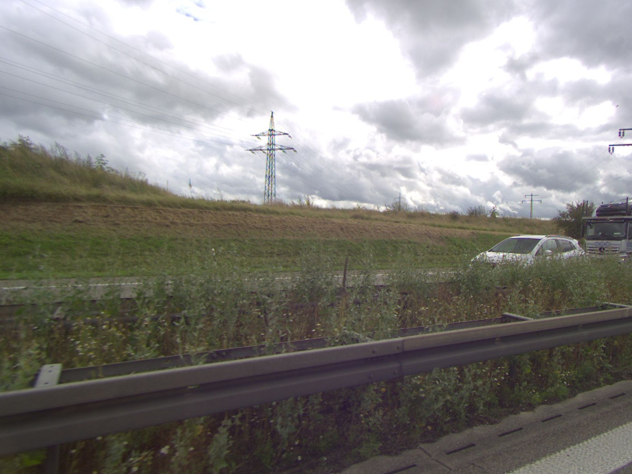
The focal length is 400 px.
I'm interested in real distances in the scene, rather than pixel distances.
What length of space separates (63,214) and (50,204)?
0.89 m

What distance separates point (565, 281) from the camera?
606 centimetres

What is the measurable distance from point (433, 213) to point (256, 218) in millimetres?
20517

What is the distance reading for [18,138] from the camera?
2422 cm

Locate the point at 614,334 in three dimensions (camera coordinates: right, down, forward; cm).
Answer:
(380, 119, 480)

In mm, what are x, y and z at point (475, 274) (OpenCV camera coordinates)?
(2376, 533, 5736)

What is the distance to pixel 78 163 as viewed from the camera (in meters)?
24.7

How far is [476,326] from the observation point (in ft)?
15.3

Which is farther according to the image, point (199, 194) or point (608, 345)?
point (199, 194)

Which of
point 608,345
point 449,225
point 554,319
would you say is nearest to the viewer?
point 554,319

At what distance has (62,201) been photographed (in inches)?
727

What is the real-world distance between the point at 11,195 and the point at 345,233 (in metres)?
15.7

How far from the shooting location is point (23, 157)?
22437 millimetres

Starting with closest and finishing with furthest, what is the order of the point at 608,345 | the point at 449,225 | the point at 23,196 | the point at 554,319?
the point at 554,319
the point at 608,345
the point at 23,196
the point at 449,225

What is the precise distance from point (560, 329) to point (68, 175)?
2422 cm

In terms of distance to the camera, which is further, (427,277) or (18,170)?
(18,170)

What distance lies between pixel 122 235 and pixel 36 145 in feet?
40.5

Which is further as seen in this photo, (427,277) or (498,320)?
(427,277)

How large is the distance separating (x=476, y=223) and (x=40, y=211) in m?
28.9

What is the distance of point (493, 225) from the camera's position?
108ft

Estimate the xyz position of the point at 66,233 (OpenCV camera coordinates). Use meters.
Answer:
(-10.14, -0.11, 16.90)

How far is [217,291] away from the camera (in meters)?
3.47

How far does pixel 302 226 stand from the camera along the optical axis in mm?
22520
